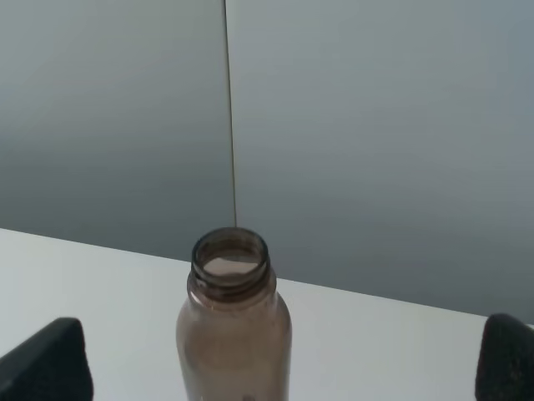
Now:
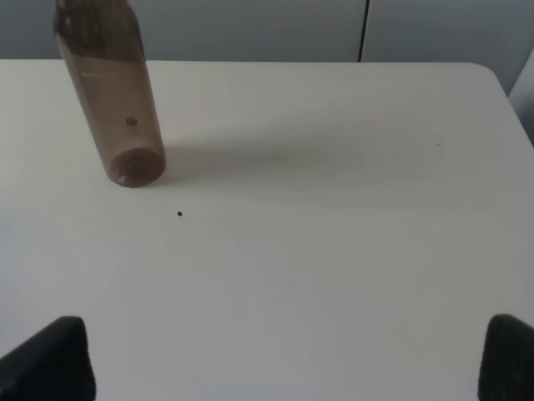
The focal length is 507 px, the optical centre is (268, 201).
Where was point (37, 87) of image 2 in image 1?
[158, 304]
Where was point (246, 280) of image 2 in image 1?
out of view
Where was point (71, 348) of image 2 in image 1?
on the gripper
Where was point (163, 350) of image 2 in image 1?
out of view
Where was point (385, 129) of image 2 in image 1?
out of view
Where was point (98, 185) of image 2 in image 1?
out of view
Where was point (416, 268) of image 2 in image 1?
out of view
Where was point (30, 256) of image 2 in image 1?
out of view
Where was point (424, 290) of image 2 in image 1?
out of view
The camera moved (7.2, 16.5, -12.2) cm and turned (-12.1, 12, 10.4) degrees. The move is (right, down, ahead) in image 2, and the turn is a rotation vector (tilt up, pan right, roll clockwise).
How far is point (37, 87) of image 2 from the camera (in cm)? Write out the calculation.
Match in image 1: (158, 304)
Lens distortion: small
Corrected for the turn = (158, 304) rotated by (12.1, -12, -10.4) degrees = (56, 228)
Parallax in y = 228 - 87 = 141 px
Pixels from centre = 228 - 201 = 27 px
Depth = (focal length * move down - pixels from centre * move ahead) / parallax = (507 * 16.5 - 27 * (-12.2)) / 141 = (8365.5 - (-329.4)) / 141 = 8694.9 / 141 = 61.7 cm
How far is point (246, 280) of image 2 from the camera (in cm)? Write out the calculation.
Match in image 1: out of view, so can't triangulate
Depth by eye: about 43.5 cm
